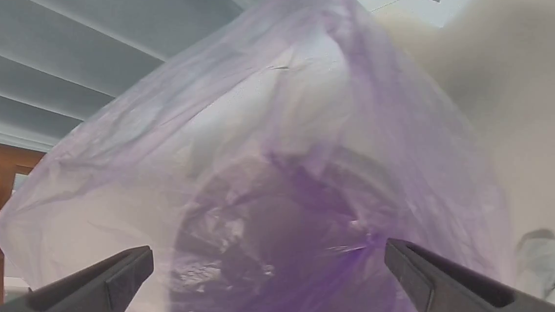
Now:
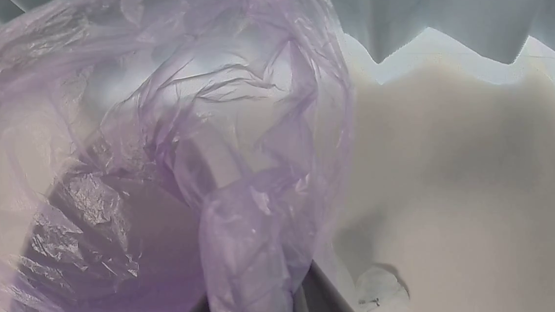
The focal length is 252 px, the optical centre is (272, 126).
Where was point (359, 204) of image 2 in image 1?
[487, 174]
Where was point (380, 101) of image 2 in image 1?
[458, 43]
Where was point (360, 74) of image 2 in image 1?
[417, 23]
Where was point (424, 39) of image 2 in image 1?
out of view
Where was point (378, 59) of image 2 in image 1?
out of view
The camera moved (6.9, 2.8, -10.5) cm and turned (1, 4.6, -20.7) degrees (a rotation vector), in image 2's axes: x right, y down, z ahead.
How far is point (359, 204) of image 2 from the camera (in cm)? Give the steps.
Same point in image 1: (487, 174)
Lens distortion: too large to triangulate
Depth by eye ~ 36.6 cm
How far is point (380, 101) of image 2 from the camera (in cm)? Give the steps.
Same point in image 1: (458, 43)
Lens distortion: too large to triangulate
Depth by eye ~ 42.2 cm
